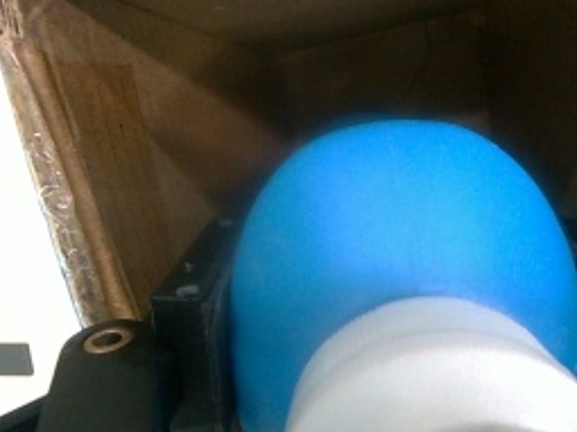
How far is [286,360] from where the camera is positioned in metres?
0.075

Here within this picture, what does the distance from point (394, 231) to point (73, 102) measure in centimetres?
5.9

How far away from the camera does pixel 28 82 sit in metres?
0.078

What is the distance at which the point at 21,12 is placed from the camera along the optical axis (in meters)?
0.079

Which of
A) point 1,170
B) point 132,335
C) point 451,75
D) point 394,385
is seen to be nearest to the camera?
point 394,385

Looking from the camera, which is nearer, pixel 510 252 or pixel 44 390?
pixel 510 252

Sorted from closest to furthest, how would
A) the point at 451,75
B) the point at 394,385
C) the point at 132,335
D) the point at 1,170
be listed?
the point at 394,385 → the point at 132,335 → the point at 451,75 → the point at 1,170

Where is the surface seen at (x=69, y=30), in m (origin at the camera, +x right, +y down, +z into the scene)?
(-0.038, -0.032, 0.090)

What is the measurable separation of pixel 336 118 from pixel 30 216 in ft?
0.606

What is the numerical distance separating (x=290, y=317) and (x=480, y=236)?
3.2 centimetres

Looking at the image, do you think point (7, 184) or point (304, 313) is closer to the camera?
point (304, 313)

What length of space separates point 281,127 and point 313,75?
0.031m

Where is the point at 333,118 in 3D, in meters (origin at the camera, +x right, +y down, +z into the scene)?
(0.023, -0.048, 0.240)

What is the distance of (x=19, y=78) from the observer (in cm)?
7.7

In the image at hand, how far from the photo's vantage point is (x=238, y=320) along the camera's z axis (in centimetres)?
8.1

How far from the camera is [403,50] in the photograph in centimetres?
22.7

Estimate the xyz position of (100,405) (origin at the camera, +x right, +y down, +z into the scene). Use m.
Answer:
(-0.022, 0.022, 0.060)

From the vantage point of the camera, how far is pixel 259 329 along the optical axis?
0.257ft

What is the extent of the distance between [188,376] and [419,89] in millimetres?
191

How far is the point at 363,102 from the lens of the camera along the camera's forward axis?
236 millimetres

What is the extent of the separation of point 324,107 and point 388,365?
0.654 ft

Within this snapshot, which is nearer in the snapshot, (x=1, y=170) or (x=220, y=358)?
(x=220, y=358)

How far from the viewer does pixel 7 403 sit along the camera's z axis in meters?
0.334
